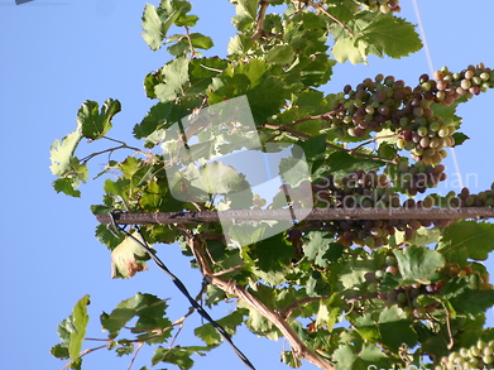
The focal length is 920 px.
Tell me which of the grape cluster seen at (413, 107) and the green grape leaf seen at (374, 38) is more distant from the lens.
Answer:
I'd go with the green grape leaf.
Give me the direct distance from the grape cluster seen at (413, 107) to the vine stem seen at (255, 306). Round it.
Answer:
Around 29cm, point to point.
